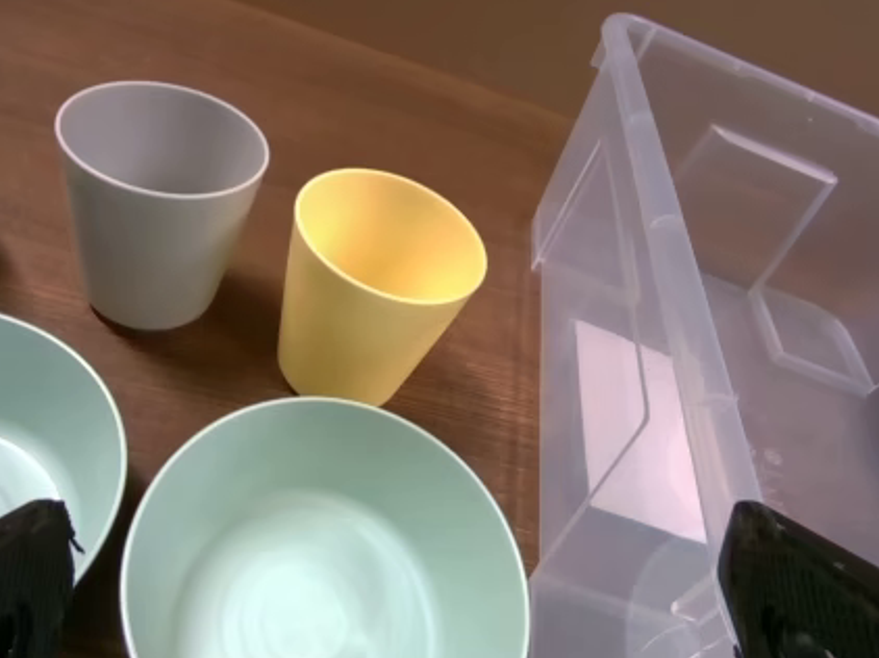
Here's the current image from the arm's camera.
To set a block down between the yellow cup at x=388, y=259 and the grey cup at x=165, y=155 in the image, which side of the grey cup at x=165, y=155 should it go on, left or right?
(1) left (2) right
2
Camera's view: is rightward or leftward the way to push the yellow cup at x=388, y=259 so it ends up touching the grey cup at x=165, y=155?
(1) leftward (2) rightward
1
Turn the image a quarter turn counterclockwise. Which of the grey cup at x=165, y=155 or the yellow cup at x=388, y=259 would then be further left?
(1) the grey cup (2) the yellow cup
1
